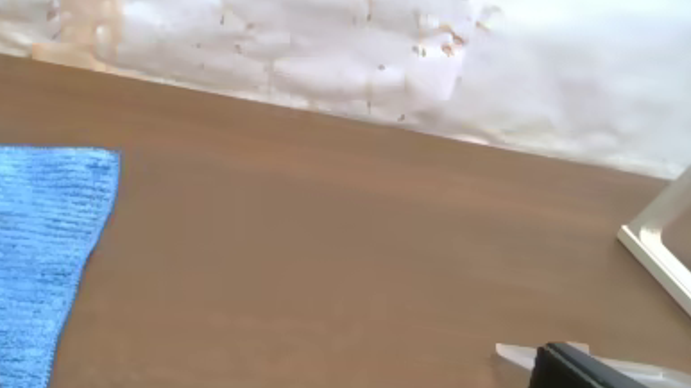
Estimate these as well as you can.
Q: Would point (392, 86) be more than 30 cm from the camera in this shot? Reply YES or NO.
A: YES
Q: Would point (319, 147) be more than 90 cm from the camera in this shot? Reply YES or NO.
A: NO
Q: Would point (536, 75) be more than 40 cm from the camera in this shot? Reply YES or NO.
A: YES
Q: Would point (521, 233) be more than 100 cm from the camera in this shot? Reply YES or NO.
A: NO
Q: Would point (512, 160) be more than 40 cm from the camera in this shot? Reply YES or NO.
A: YES
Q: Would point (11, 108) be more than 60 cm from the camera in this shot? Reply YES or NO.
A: NO
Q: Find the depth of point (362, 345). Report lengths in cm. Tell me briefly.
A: Approximately 35.8 cm.
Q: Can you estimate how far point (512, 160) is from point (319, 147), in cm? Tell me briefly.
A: Around 23.3 cm.
